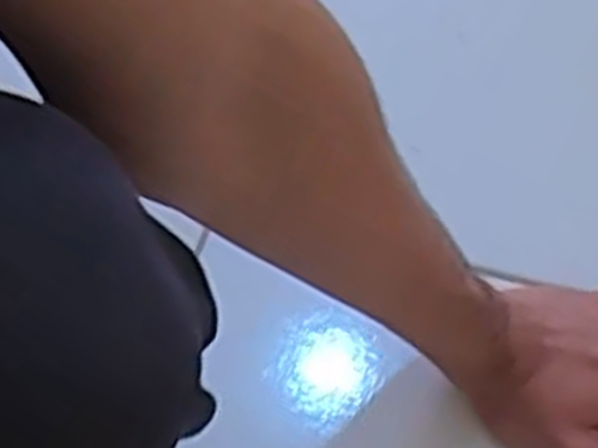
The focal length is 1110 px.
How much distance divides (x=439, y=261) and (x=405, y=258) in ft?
0.074

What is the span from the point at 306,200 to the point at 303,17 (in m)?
0.074

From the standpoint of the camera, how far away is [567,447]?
52.4 cm

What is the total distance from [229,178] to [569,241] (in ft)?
1.404

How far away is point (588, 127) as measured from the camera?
718 mm

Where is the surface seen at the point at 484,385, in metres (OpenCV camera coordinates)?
(0.089, 0.077, 0.527)

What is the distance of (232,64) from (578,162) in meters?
0.455

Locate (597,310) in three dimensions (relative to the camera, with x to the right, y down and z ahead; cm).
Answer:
(15.0, 4.4, 55.0)

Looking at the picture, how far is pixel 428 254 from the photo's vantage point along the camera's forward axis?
0.446m

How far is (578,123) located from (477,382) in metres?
0.259

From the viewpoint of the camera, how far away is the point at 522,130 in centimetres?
74.6

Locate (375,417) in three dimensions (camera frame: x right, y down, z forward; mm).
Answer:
(40, 99, 573)

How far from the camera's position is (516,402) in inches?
20.86

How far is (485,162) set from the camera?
762 mm

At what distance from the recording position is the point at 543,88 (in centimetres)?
72.9

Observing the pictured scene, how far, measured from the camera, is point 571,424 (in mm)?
526

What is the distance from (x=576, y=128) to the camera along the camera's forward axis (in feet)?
2.373
